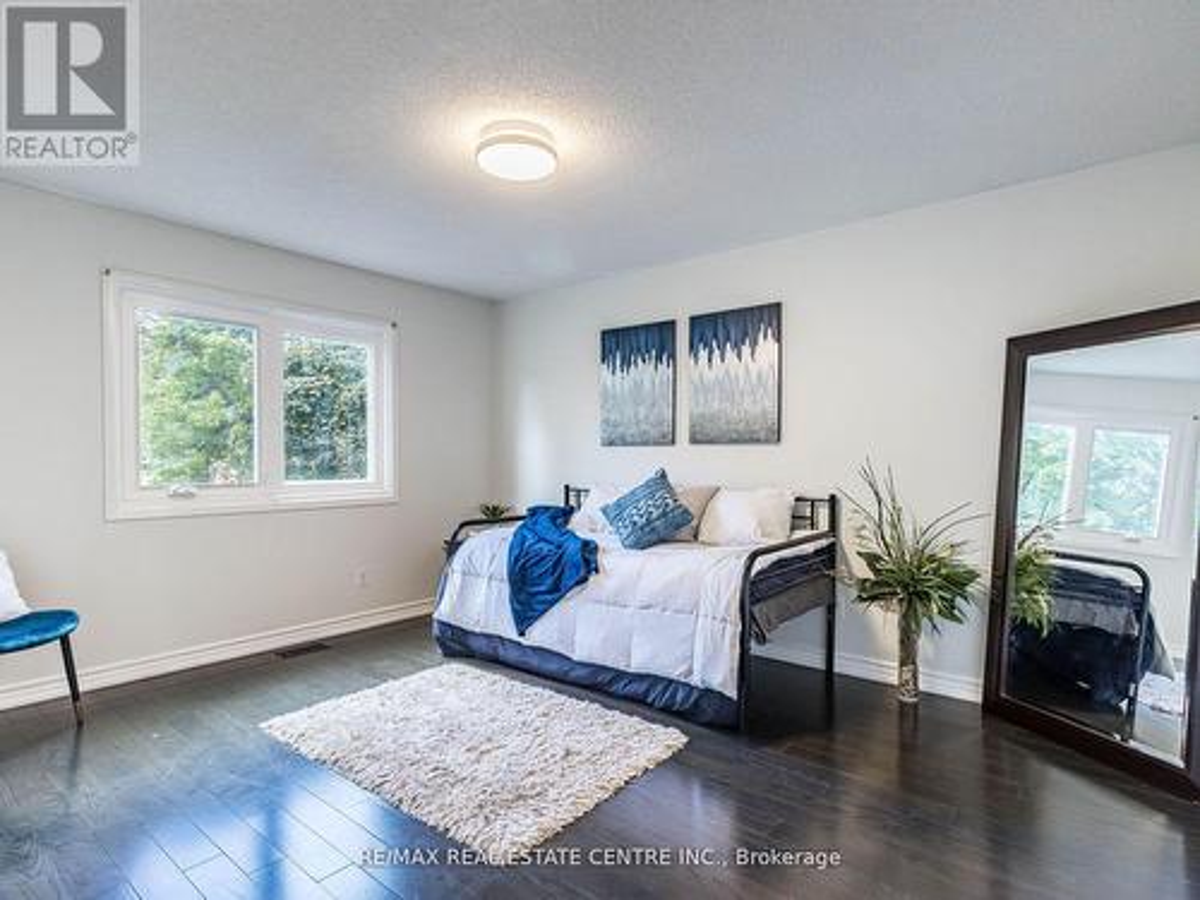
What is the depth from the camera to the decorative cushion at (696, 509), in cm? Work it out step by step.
Opposite edges: (693, 485), (693, 541)
Physical size across the view ≈ 34.1 cm
Size in pixels = 541 − 485 = 56 px
Focal length ≈ 620 px
Distance = focal length × physical size ÷ size in pixels = 620 × 34.1 ÷ 56 = 377.5 cm
